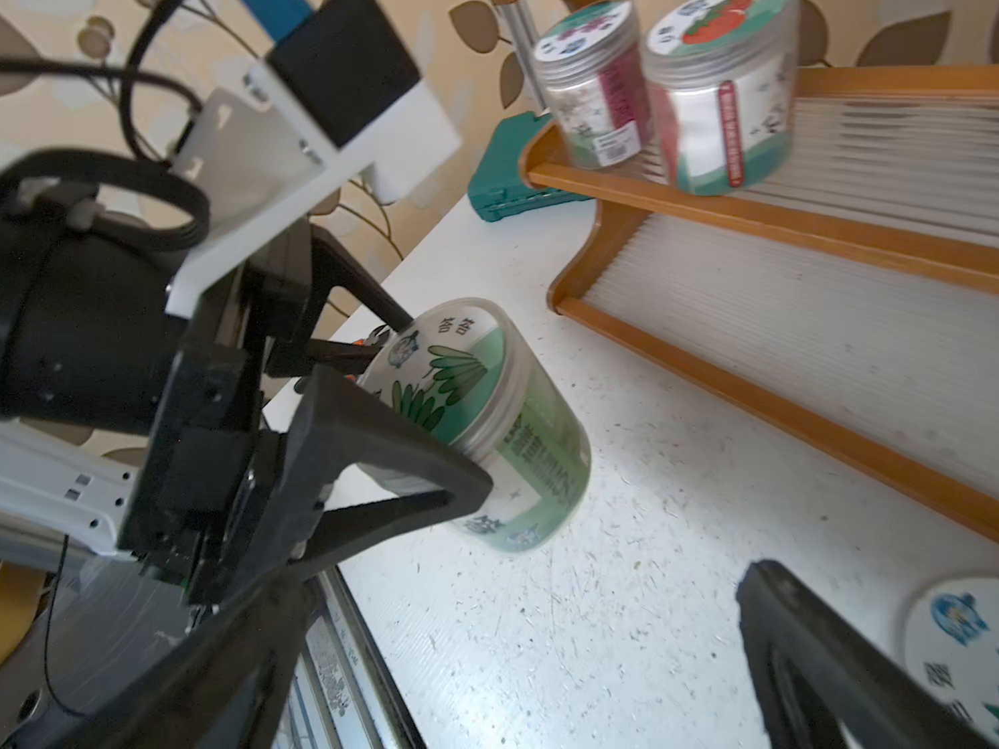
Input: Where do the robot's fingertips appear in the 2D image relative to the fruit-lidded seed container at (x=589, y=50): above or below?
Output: below
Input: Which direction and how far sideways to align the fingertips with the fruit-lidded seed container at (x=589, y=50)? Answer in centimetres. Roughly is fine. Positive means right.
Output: 5
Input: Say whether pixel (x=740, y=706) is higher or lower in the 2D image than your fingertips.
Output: lower
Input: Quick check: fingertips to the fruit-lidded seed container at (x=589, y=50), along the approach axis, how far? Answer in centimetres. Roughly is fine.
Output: 30
